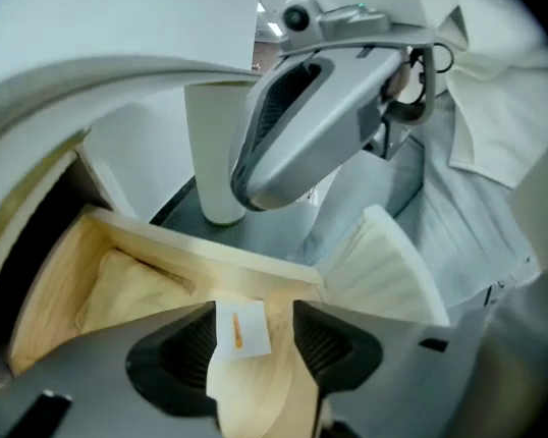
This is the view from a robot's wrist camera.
Query: How far does the beige pouch located at (127,288) lie from the point of view of this shot?
A) 0.078 m
B) 0.140 m
C) 0.044 m
Result: B)
Query: From the camera, how far is the drawer located at (203,253)?
A) 0.262 m
B) 0.566 m
C) 0.121 m
Result: C)
Query: Estimate the distance between the camera and the spot at pixel (218,276).
A) 0.089 m
B) 0.153 m
Result: B)
Query: Is the white label located at (254,333) farther from the camera than the spot at pixel (234,99), or is it the other way around?
A) the white label located at (254,333)
B) the spot at pixel (234,99)
Result: B)
